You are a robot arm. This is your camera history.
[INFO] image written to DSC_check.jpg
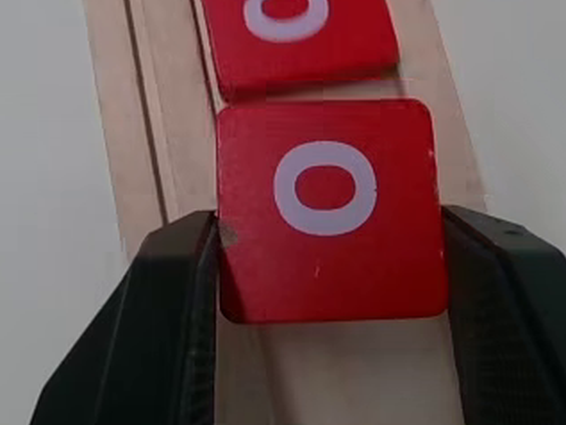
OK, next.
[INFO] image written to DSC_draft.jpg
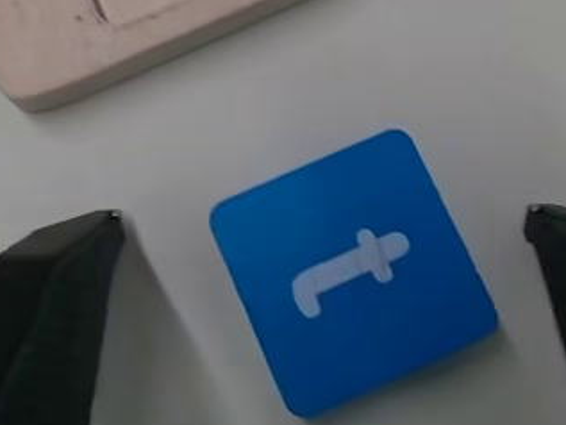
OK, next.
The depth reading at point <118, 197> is 106 millimetres.
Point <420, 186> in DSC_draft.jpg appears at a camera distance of 101 millimetres.
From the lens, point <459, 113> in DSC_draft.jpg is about 109 millimetres away.
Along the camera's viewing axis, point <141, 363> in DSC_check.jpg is 66 millimetres out.
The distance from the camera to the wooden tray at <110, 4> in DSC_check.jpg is 119 millimetres.
